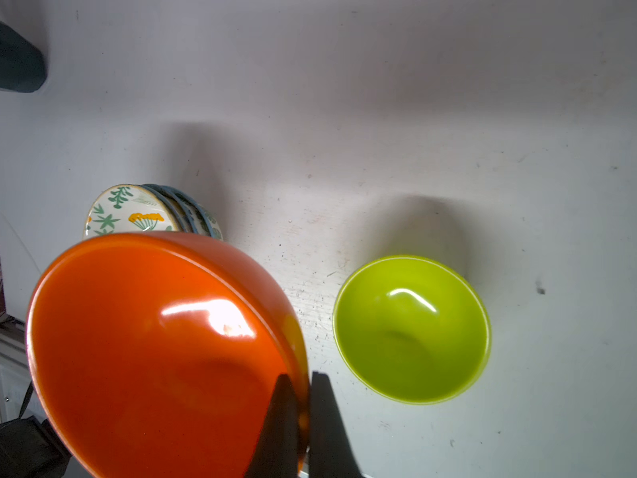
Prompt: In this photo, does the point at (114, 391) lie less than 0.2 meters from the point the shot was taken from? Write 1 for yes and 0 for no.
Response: 1

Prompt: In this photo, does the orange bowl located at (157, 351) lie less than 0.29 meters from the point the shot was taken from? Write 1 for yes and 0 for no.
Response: 1

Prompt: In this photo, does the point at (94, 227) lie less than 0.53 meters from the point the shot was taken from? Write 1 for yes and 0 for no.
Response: 1

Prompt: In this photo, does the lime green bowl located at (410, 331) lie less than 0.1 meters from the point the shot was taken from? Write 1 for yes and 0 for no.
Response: 0

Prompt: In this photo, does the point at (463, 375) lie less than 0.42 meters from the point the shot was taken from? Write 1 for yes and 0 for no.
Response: 1

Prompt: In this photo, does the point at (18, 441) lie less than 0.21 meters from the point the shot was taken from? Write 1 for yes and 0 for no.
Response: 0

